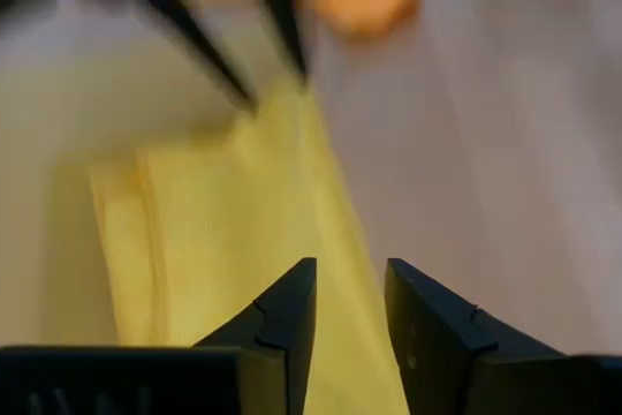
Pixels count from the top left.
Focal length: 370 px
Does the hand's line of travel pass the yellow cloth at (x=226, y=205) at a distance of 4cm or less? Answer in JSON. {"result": false}
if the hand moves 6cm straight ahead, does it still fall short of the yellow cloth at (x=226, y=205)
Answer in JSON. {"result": true}
